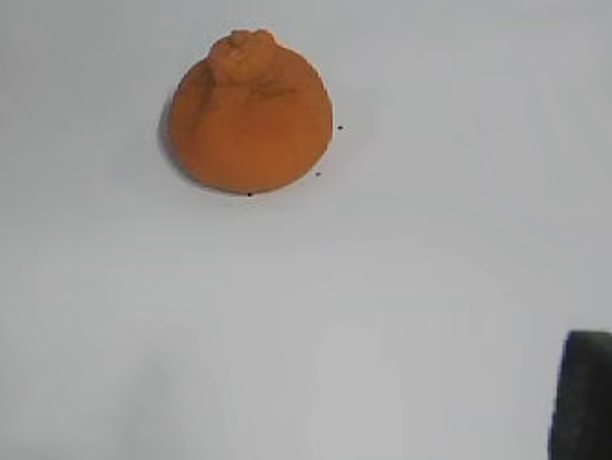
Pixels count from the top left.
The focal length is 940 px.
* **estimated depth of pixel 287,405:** 401 mm
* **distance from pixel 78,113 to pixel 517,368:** 263 mm
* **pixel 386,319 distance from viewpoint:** 432 mm
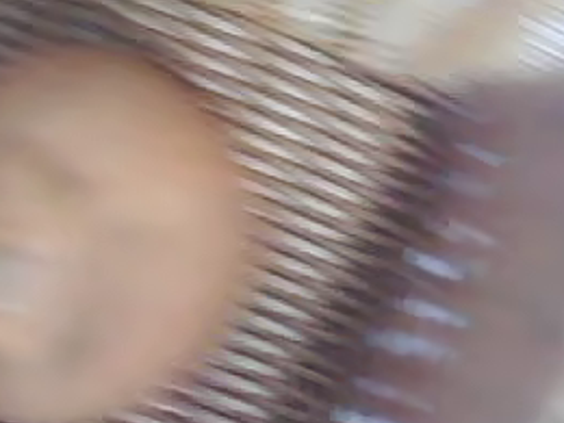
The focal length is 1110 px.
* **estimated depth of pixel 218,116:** 272 mm
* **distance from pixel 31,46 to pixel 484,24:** 112 mm
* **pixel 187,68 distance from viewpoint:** 271 mm
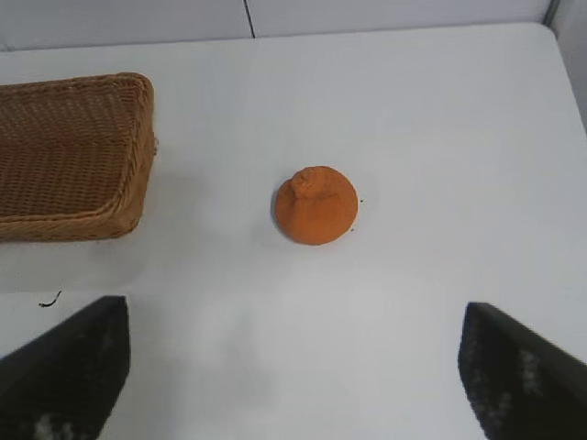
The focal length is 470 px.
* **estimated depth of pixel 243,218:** 504 mm
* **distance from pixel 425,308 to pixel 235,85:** 365 mm
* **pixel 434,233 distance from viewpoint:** 472 mm
